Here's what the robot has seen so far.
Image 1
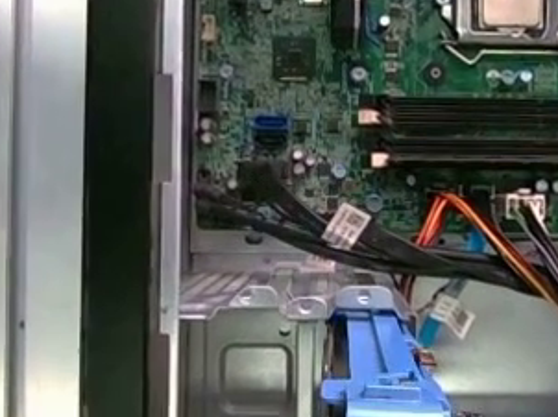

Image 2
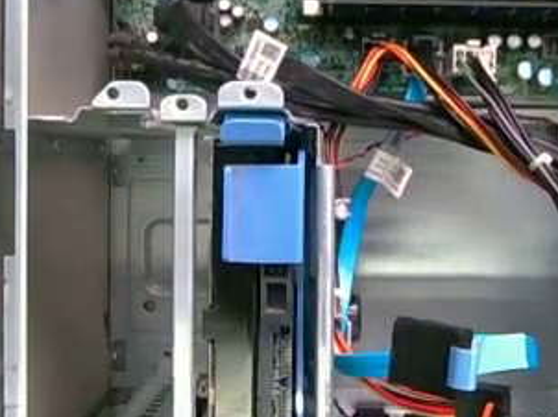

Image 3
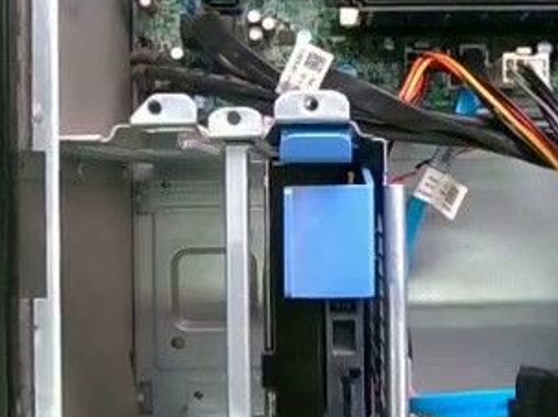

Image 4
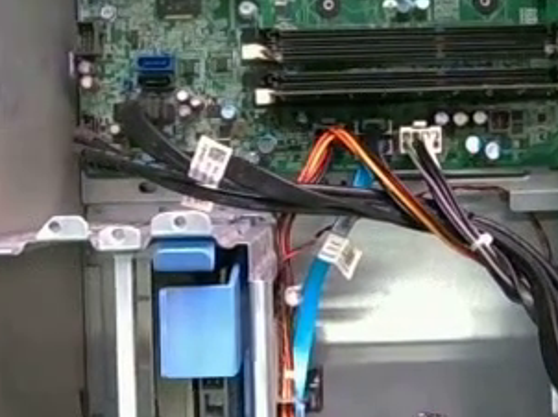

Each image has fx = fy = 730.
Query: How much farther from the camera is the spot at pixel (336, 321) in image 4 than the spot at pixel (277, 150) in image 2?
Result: 170 mm
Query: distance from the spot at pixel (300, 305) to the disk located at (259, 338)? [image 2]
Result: Roughly 14 mm
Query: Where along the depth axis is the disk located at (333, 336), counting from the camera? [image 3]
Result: Roughly 176 mm
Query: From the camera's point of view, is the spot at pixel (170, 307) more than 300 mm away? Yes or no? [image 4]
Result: No
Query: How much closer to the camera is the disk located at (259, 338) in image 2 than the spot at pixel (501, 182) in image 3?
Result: 117 mm
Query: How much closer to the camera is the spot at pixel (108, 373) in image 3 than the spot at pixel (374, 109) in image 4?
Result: 63 mm
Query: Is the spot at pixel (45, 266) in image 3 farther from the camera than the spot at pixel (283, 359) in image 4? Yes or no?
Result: No
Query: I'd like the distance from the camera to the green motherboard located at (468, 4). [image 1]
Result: Roughly 355 mm
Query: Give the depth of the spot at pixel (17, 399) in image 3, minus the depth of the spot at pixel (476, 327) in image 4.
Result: -202 mm
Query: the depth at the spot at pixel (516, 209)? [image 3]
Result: Roughly 320 mm
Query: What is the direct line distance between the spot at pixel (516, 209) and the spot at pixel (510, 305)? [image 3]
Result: Roughly 43 mm
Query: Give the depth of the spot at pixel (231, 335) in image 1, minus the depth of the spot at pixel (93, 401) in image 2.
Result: 70 mm
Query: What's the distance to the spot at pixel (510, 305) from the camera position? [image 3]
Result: Roughly 321 mm
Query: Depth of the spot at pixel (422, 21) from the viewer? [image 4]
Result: Roughly 340 mm
